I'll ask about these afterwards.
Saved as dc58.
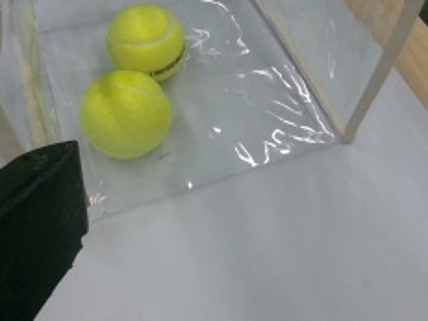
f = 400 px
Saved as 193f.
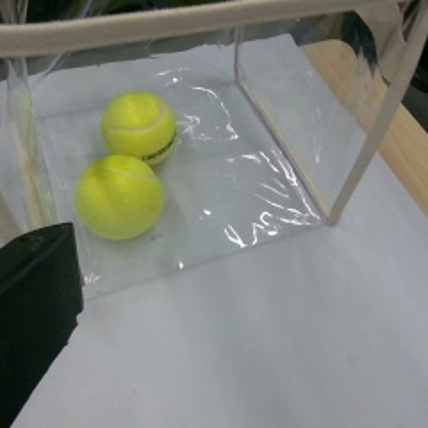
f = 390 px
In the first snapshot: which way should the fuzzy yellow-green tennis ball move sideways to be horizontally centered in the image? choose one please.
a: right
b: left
a
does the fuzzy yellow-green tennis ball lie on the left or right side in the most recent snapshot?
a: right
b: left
b
